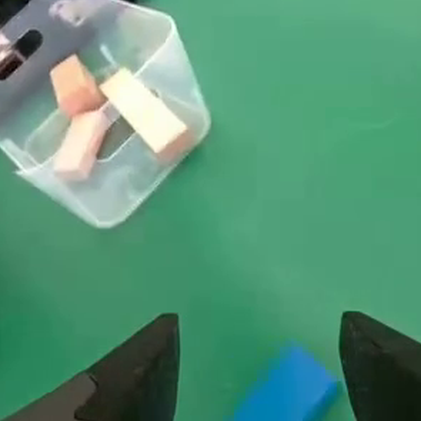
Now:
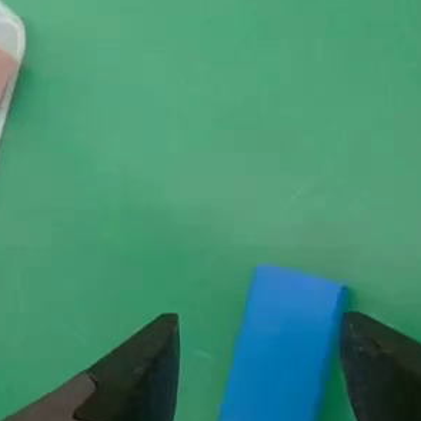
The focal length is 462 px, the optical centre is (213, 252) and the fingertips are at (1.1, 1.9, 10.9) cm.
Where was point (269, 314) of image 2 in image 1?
[284, 374]
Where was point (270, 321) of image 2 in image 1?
[282, 379]
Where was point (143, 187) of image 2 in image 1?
[239, 258]
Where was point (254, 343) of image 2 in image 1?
[267, 387]
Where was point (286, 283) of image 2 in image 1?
[304, 358]
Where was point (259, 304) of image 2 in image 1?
[280, 366]
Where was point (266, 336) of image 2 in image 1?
[276, 386]
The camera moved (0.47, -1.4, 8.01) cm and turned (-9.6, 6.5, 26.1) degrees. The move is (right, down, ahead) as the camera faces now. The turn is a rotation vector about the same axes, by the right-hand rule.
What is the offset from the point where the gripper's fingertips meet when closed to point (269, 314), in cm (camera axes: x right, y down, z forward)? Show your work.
In image 1: (284, 374)
Lens distortion: small
Without the rotation = (284, 374) rotated by (9.6, -6.5, -26.1) degrees = (259, 265)
Shift in y = 265 - 314 = -49 px
Pixels from centre = 265 - 252 = 13 px
Depth = (focal length × move down - pixels from centre × move ahead) / shift = (462 × (-1.4) - 13 × 8.01) / (-49) = (-646.8 - 104.13) / (-49) = -750.93 / (-49) = 15.3 cm
Right of the camera = (x - centre x) × depth / focal length = (269 - 213) × 15.3 / 462 = 1.9 cm
Down from the camera = (y - centre y) × depth / focal length = (314 - 252) × 15.3 / 462 = 2.1 cm
From the fingertips = (right, down, depth) - fingertips = (1.9, 2.1, 15.3) - (1.1, 1.9, 10.9) = (0.8, 0.2, 4.4) cm
Would the fingertips close on that exact spot? no
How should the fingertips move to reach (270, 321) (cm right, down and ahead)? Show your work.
In image 1: (282, 379)
Lens distortion: small
Without the rotation = (282, 379) rotated by (9.6, -6.5, -26.1) degrees = (259, 270)
Shift in y = 270 - 321 = -51 px
Pixels from centre = 270 - 252 = 18 px
Depth = (focal length × move down - pixels from centre × move ahead) / shift = (462 × (-1.4) - 18 × 8.01) / (-51) = (-646.8 - 144.18) / (-51) = -790.98 / (-51) = 15.5 cm
Right of the camera = (x - centre x) × depth / focal length = (270 - 213) × 15.5 / 462 = 1.9 cm
Down from the camera = (y - centre y) × depth / focal length = (321 - 252) × 15.5 / 462 = 2.3 cm
From the fingertips = (right, down, depth) - fingertips = (1.9, 2.3, 15.5) - (1.1, 1.9, 10.9) = (0.8, 0.4, 4.6) cm
Would the fingertips close on that exact spot? no
